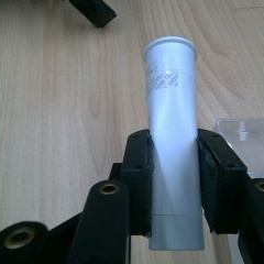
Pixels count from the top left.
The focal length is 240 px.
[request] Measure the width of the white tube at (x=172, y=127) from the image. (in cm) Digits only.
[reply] 1.6
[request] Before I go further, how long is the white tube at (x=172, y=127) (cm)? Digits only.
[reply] 7.9
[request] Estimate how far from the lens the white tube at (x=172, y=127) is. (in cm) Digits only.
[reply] 8.9
